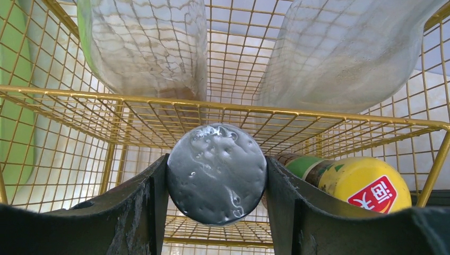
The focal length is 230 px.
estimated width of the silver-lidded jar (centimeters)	5
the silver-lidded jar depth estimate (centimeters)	12
